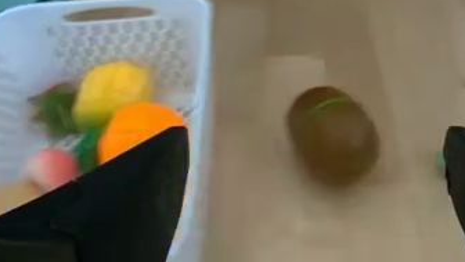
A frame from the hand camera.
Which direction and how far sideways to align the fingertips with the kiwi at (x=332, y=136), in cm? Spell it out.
right by two centimetres
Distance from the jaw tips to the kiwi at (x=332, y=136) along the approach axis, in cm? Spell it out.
thirteen centimetres
